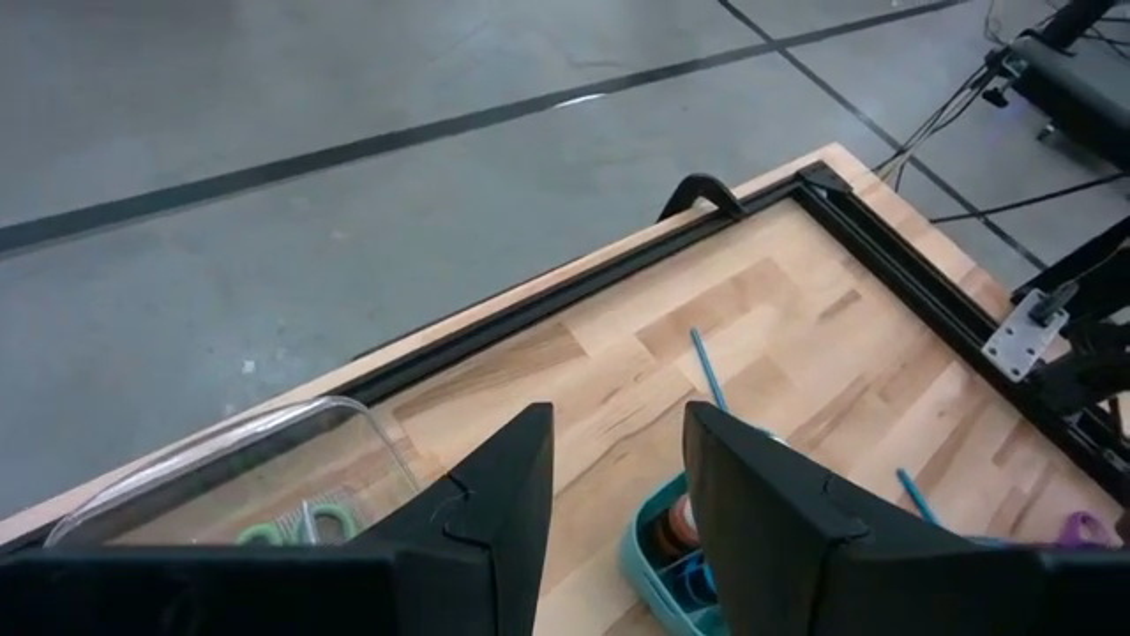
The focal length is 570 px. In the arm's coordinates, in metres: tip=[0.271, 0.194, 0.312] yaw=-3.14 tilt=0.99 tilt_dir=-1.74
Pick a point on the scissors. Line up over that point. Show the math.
Scissors: at (269, 532)
Where the gripper would land: below the picture
Error right in the picture ≈ -0.129 m
Error up in the picture ≈ 0.054 m
Picture right, in the arm's axes = (cos(yaw), sin(yaw)) = (cos(-3.14), sin(-3.14)) = (-1.000, -0.002)
Picture up, in the arm's axes = (-sin(yaw), cos(yaw)) = (0.002, -1.000)
Move = error right × picture right + error up × picture up = -0.129 × (-1.000, -0.002) + 0.054 × (0.002, -1.000) = (0.129, -0.054) m
Target = tip + move = (0.271, 0.194) + (0.129, -0.054) = (0.400, 0.140) m
Length of the move = √(0.129² + (-0.054)²) = 0.140 m
Lined up before the move (within 0.02 m)? 0.140 ≥ 0.02, so no
